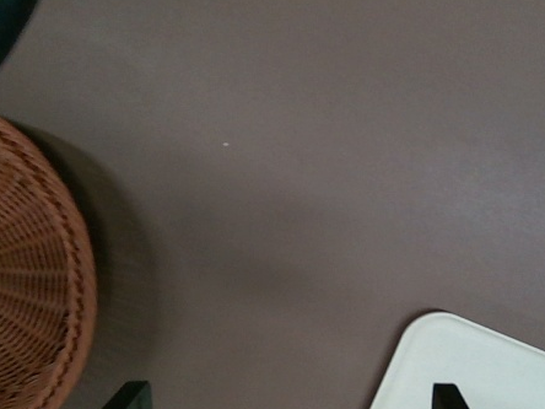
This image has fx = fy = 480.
The reddish-brown wicker basket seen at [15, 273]: left or right of the hand?
[1] left
[2] right
[1] left
The reddish-brown wicker basket: still ahead of the fingertips after they advance 20in in the direction they face?
[1] Yes
[2] No
[2] No
